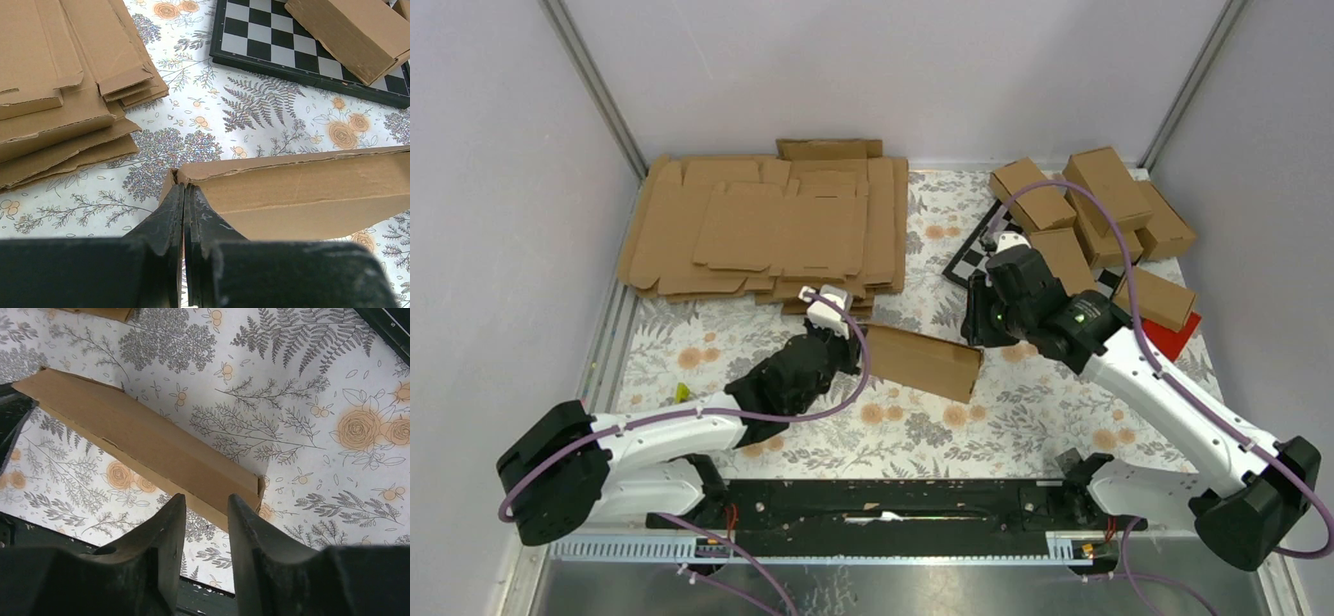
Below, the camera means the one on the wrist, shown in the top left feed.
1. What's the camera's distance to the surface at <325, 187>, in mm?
176mm
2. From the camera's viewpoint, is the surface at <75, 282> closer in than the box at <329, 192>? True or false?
true
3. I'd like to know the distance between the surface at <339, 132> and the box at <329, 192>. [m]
0.236m
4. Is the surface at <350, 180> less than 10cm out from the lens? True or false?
false
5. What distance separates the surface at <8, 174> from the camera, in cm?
21.6cm
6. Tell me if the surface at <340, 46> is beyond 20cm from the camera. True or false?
true
